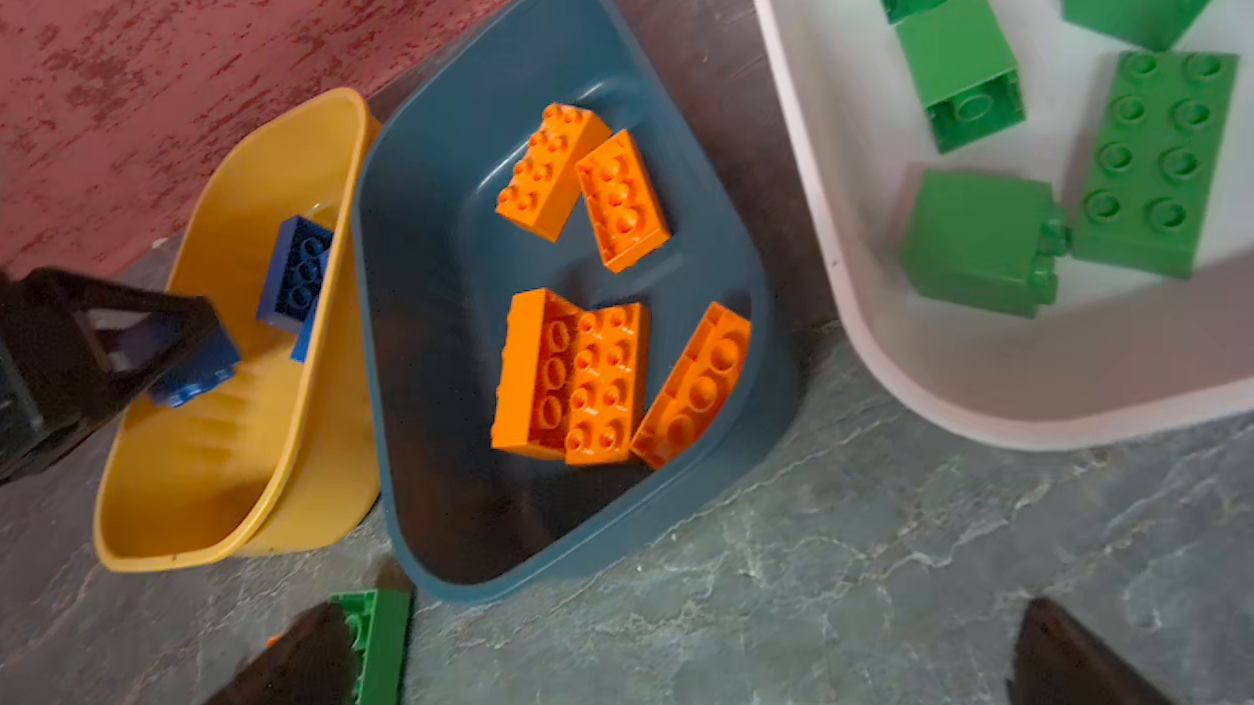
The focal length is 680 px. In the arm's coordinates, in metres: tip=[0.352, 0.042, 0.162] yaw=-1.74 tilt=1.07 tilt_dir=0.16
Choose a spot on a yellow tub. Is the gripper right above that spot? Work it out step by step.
Yellow tub: pixel (246, 473)
Spot straight below the gripper: (918, 656)
Error right in the image ≈ -0.375 m
Error up in the image ≈ 0.096 m
Image right, in the arm's axes = (cos(yaw), sin(yaw)) = (cos(-1.74), sin(-1.74)) = (-0.168, -0.986)
Image up, in the arm's axes = (-sin(yaw), cos(yaw)) = (0.986, -0.168)
Move = error right * image right + error up * image up = -0.375 * (-0.168, -0.986) + 0.096 * (0.986, -0.168) = (0.158, 0.354) m
Target = tip + move = (0.352, 0.042) + (0.158, 0.354) = (0.510, 0.396) m
Distance to move = sqrt(0.158^2 + 0.354^2) = 0.388 m
Lined up (within 0.02 m)? 0.388 >= 0.02, so no
